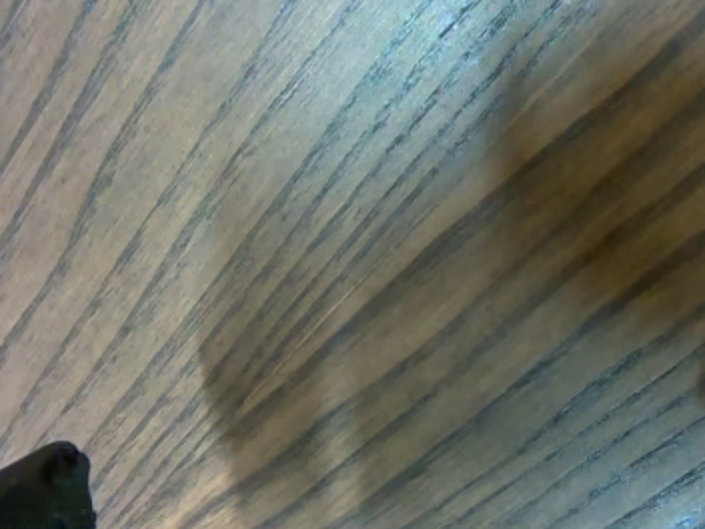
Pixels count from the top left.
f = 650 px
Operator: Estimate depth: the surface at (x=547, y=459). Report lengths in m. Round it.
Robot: 0.12 meters
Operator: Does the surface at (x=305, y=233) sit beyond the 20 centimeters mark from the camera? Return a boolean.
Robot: False
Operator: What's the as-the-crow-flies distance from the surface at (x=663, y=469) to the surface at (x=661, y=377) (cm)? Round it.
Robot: 2 centimeters
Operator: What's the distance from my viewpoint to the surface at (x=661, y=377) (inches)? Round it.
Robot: 4 inches
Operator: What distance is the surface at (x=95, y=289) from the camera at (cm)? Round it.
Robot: 14 centimeters
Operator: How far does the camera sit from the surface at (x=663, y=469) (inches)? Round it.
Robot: 4 inches
